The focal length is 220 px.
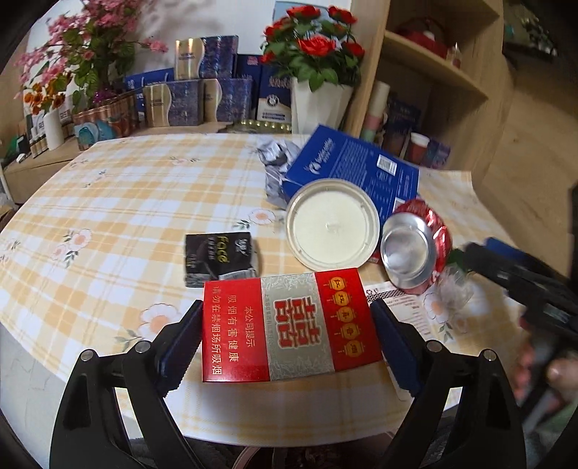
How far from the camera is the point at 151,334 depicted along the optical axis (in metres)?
0.14

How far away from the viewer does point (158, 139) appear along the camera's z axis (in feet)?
1.44

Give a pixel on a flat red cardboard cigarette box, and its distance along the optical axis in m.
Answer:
(289,324), 0.099 m

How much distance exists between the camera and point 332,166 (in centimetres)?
24.1

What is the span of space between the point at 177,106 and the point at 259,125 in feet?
0.97

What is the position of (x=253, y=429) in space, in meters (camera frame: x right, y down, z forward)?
(-0.022, 0.122, 0.103)

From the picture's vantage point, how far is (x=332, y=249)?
0.21 m

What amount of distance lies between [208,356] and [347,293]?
0.248ft

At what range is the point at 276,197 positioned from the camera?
0.854 ft

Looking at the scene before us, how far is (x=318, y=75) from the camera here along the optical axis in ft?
1.24

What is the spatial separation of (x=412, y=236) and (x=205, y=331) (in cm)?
16.6

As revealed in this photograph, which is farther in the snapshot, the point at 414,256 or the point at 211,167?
the point at 211,167

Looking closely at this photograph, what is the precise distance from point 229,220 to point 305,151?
0.12m

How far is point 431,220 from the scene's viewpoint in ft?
0.68

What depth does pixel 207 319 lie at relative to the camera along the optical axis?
0.326 feet

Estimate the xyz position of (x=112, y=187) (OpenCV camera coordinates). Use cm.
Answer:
(-28.2, -8.5, 27.1)

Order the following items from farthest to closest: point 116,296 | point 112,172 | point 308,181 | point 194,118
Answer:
point 194,118
point 112,172
point 308,181
point 116,296

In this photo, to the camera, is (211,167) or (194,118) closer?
(211,167)
